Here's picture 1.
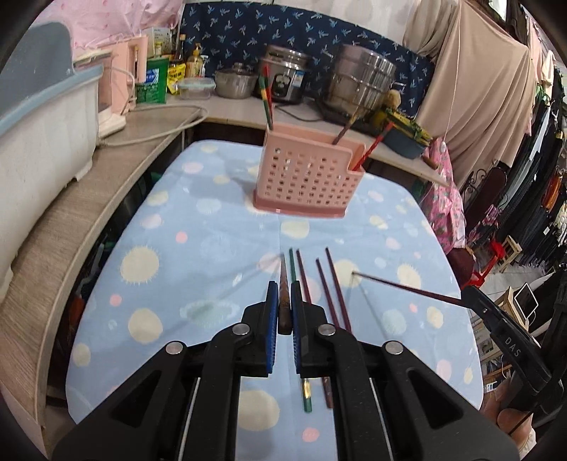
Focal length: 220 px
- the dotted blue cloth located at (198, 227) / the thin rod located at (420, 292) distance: 0.410 m.
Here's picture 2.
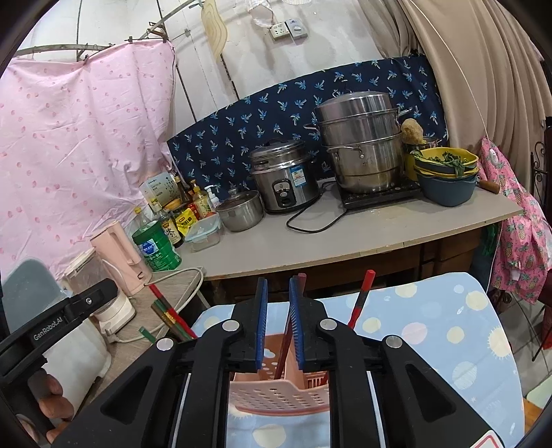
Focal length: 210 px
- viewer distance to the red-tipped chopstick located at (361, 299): 0.192 m.
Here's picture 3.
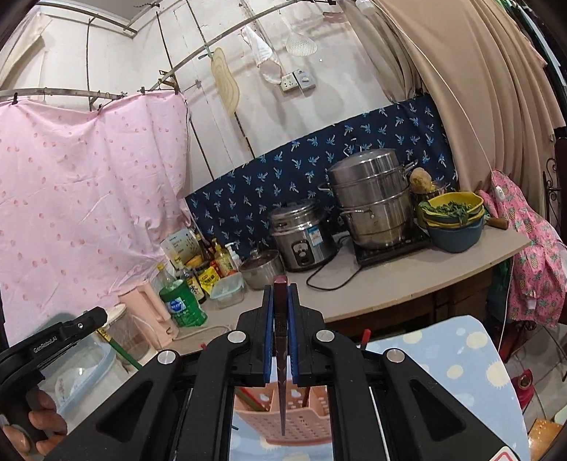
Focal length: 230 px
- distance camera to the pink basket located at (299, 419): 0.244 m.
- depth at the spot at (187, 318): 0.756 m.
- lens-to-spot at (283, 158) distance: 1.060 m.
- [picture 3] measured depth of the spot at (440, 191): 0.739 m.
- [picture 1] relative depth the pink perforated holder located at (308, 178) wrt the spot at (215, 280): 0.075 m.
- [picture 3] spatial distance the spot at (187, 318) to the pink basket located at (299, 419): 0.644 m.
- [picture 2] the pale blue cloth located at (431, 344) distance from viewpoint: 0.244 m.
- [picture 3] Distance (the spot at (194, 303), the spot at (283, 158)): 0.759 m.
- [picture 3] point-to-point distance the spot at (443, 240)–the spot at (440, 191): 0.264 m.
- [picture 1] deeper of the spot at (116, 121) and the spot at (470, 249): The spot at (470, 249).
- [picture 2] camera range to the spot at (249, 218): 0.814 m.
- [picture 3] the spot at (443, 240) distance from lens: 0.598 m.
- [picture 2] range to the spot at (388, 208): 0.619 m.
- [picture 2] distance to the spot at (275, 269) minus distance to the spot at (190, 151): -0.501 m.
